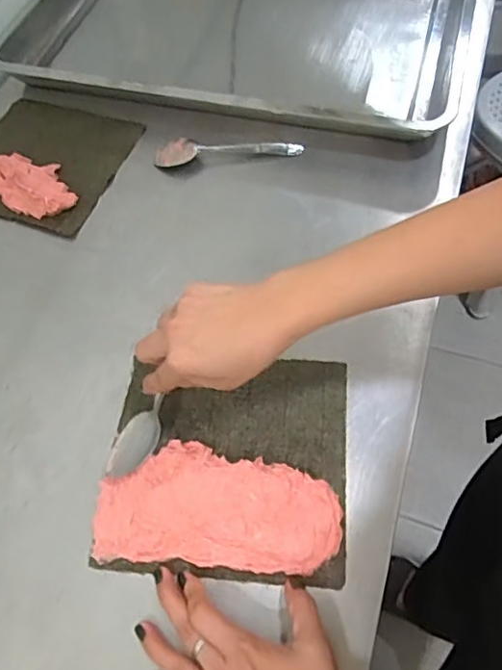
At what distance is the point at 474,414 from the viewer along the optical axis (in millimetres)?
1255

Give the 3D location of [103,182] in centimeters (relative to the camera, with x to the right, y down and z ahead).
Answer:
(-17.0, -17.7, 63.4)

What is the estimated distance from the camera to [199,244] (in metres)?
0.582

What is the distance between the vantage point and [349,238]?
0.577 metres

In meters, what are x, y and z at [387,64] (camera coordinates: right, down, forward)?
(0.228, -0.452, 0.895)

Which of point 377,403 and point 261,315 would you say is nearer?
point 261,315

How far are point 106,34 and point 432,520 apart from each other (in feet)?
3.724

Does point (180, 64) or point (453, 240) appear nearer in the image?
point (453, 240)

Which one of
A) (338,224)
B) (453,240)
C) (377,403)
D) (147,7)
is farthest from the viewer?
(147,7)

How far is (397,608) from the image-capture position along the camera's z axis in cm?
111.2

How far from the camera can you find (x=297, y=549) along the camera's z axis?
0.448 m

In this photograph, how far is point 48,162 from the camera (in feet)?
2.121

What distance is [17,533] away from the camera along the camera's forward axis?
47.7 centimetres

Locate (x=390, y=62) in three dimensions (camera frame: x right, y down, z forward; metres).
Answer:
(0.232, -0.452, 0.886)

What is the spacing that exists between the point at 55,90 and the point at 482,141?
0.829 m

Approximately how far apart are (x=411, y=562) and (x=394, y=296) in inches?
36.81

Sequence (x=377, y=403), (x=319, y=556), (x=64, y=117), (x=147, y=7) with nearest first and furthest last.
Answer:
(x=319, y=556), (x=377, y=403), (x=64, y=117), (x=147, y=7)

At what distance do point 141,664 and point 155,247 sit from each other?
35.4 cm

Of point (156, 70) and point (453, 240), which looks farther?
point (156, 70)

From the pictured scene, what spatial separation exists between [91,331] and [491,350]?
1.033 m

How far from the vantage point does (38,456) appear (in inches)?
19.97

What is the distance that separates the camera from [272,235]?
1.896ft

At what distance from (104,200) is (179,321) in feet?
0.911
